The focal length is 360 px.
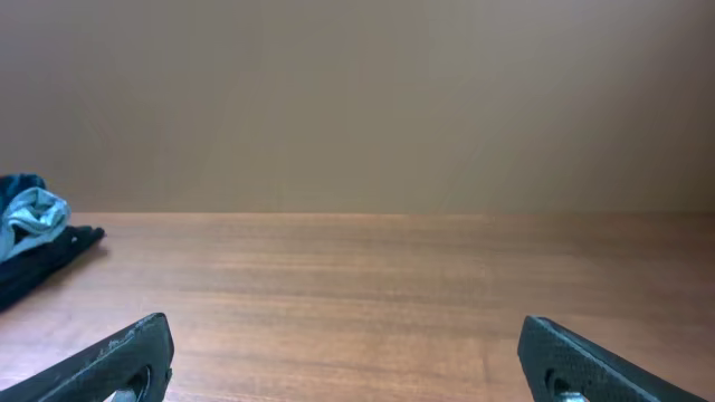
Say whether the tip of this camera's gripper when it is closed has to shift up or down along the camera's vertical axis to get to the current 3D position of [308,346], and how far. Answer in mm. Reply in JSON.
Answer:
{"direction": "down", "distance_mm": 115}

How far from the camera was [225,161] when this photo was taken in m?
0.634

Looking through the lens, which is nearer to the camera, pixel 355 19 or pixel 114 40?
pixel 355 19

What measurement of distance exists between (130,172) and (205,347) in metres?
0.444

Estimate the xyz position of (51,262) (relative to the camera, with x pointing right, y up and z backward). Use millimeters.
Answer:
(-433, -91, -514)

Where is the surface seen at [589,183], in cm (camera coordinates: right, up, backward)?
(37.1, 2.5, -56.7)

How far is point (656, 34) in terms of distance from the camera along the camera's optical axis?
0.464m

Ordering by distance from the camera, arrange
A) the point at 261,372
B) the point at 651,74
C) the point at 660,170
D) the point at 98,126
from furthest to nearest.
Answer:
the point at 98,126, the point at 660,170, the point at 651,74, the point at 261,372

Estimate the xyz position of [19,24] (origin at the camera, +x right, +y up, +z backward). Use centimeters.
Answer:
(-52.7, 27.7, -56.8)

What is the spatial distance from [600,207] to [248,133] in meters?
0.588

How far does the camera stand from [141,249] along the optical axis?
57.4 centimetres

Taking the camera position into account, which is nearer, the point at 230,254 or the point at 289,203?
the point at 230,254

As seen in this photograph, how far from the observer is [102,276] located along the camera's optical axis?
511 mm

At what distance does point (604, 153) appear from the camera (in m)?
0.542

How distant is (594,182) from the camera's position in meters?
0.565

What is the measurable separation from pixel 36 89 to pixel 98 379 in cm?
77.7

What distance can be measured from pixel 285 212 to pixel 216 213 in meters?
0.134

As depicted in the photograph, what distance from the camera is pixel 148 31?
54.8cm

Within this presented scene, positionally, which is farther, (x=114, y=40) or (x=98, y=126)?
(x=98, y=126)

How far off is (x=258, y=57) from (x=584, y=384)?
56.8cm

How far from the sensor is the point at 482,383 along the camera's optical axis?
31.8 cm

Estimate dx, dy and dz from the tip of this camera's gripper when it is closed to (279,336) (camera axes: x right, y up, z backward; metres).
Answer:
(-0.079, -0.111, -0.290)

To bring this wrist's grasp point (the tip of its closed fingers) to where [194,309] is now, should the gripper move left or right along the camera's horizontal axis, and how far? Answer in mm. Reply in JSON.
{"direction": "left", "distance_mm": 190}

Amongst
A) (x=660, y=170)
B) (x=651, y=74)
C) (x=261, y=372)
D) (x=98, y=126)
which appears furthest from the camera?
(x=98, y=126)

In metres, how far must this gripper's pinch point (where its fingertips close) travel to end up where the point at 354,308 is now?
0.334

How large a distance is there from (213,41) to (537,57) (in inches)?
18.43

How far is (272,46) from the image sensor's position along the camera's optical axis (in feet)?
1.754
